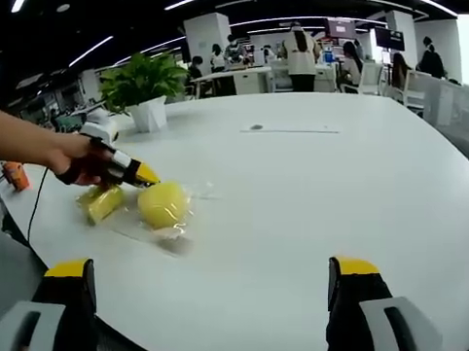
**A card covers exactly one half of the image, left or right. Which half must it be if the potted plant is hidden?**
left

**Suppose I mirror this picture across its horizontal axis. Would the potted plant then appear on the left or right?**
left

